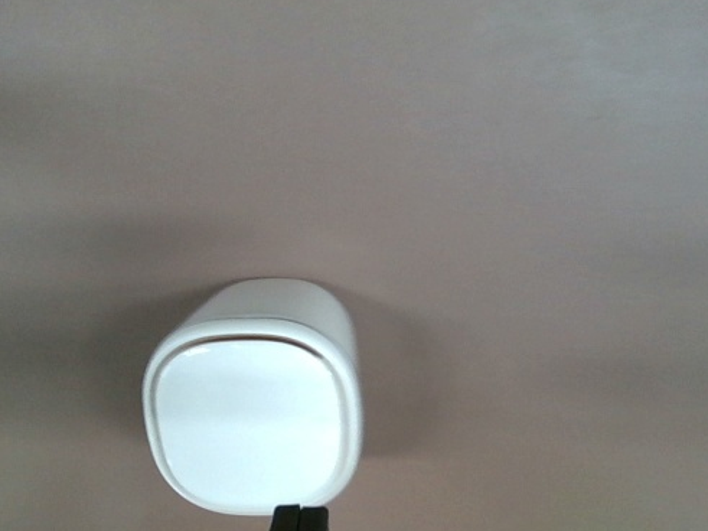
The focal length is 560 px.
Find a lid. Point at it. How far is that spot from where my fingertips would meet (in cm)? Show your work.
Where the fingertips would meet: at (306, 522), depth ≈ 15.5 cm
Lid: at (250, 435), depth ≈ 33.6 cm
Ahead = object depth - fingertip depth = 33.6 - 15.5 = 18.1 cm
Right of the fingertips ≈ -4.5 cm
Down from the fingertips ≈ 0.9 cm
Total distance = √(ahead² + right² + down²) = √(18.1² + (-4.5)² + 0.9²) = 18.7 cm
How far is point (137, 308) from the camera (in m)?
0.45
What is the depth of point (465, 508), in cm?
51.0
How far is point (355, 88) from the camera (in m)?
0.39
